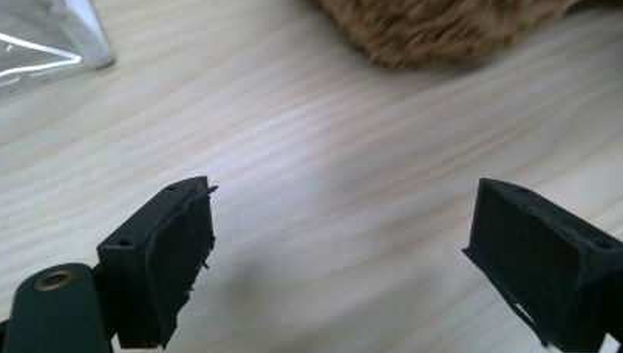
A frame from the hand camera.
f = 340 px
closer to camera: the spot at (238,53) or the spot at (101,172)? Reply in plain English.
That would be the spot at (101,172).
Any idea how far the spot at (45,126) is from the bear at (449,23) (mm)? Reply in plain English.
That's roughly 170 millimeters.
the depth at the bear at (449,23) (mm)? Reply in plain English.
It's about 129 millimeters away.
